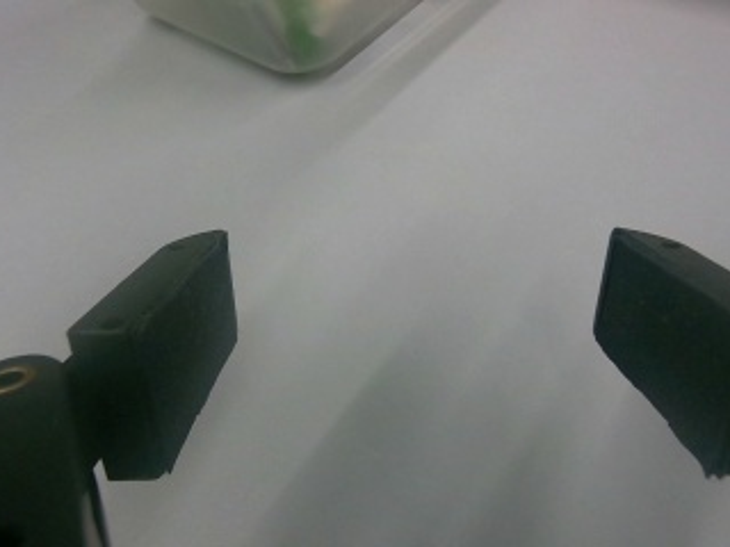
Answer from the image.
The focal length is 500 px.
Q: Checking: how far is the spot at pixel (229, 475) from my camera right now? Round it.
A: 0.12 m.
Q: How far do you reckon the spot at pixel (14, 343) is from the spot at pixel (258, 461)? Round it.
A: 0.09 m.
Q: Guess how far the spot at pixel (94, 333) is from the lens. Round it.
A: 0.07 m.
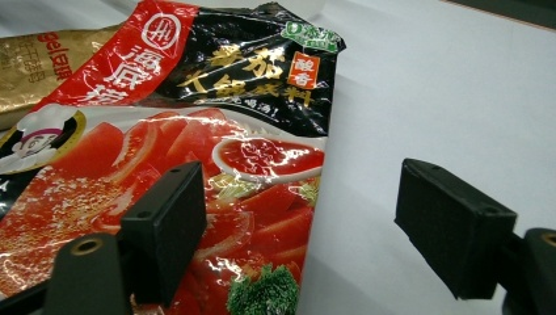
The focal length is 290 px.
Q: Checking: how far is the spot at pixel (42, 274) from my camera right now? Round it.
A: 0.07 m.
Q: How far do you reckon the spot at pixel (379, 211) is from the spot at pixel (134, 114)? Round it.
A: 0.13 m.
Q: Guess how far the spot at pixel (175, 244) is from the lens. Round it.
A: 0.06 m.
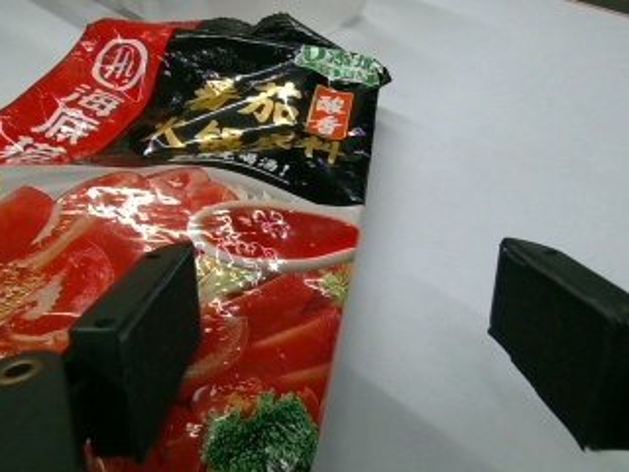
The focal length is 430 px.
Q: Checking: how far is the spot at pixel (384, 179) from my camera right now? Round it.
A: 0.20 m.
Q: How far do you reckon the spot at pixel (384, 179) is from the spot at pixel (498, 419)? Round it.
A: 0.11 m.
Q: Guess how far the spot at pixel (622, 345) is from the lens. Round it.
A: 0.06 m.
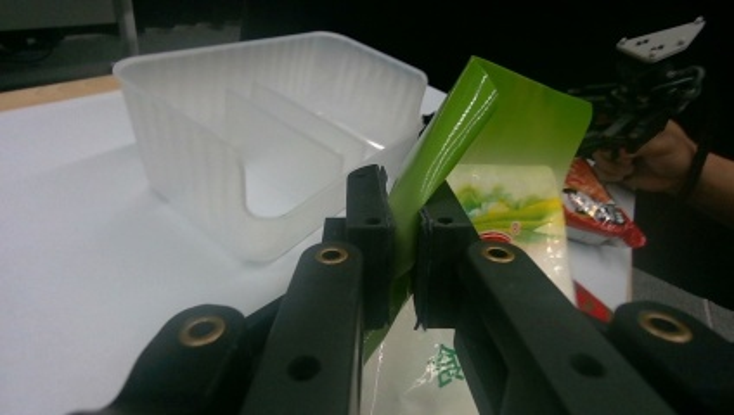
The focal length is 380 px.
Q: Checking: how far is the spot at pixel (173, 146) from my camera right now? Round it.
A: 0.23 m.
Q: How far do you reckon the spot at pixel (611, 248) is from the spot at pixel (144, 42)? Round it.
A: 2.25 m.
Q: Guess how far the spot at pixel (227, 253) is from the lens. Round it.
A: 0.26 m.
